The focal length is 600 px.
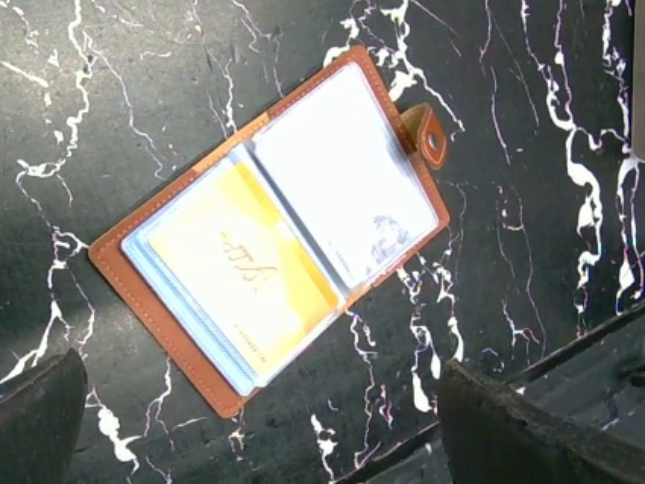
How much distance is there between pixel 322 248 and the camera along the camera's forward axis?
28.4 cm

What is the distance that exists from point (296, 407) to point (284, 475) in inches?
1.47

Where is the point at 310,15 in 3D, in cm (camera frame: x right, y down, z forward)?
(-0.6, -10.3, 28.0)

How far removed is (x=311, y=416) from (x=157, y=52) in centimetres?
18.9

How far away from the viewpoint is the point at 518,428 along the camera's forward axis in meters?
0.101

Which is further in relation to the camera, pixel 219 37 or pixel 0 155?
pixel 219 37

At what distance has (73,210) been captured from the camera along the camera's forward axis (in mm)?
236

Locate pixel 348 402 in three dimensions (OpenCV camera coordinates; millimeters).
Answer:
(14, 86, 316)

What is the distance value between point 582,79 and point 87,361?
0.319m

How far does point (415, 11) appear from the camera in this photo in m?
0.308

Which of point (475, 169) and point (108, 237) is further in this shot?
point (475, 169)

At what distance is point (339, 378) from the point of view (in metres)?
0.311

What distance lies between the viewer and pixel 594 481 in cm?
7.8

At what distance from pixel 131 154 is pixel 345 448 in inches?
7.45

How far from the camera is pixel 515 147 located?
1.157 feet

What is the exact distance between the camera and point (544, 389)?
39.4 cm

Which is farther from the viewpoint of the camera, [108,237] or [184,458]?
[184,458]

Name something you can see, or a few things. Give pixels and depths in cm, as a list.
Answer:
- orange credit card (231, 264): 26.2 cm
- holder (273, 234): 27.2 cm
